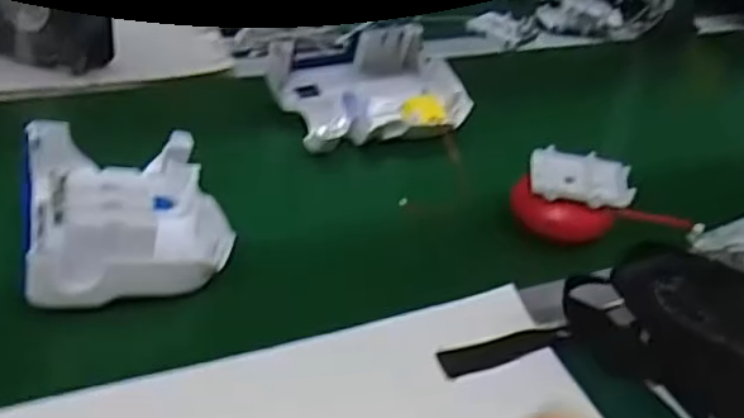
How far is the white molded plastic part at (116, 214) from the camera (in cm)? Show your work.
Edges: (24, 234), (236, 234)
Physical size ≈ 17.3 cm
Size in pixels = 236 − 24 = 212 px
Focal length ≈ 760 px
Distance from the camera = focal length × physical size / size in pixels = 760 × 17.3 / 212 = 62.0 cm
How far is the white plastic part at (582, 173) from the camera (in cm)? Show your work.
Edges: (529, 169), (636, 189)
Physical size ≈ 9.8 cm
Size in pixels = √((636 − 529)² + (189 − 169)²) = 109 px
Distance from the camera = focal length × physical size / size in pixels = 760 × 9.8 / 109 = 68.3 cm
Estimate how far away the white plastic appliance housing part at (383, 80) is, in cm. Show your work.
Edges: (274, 100), (455, 74)
Physical size ≈ 19.5 cm
Size in pixels = √((455 − 274)² + (100 − 74)²) = 183 px
Distance from the camera = focal length × physical size / size in pixels = 760 × 19.5 / 183 = 81.0 cm
